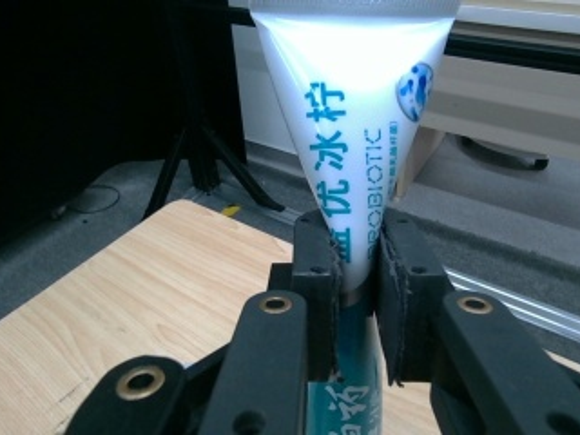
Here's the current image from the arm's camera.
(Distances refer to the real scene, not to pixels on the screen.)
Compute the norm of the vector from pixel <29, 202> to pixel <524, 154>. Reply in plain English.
~196 cm

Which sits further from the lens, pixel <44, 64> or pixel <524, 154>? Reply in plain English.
Pixel <524, 154> is the farther one.

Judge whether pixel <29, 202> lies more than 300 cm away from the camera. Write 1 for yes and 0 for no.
0

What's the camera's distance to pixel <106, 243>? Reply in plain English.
Roughly 151 cm.

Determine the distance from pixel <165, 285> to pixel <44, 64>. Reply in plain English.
The distance is about 118 cm.

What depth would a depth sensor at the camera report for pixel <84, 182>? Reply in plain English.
About 160 cm from the camera.

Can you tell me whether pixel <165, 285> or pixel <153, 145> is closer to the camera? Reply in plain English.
Pixel <165, 285> is nearer.

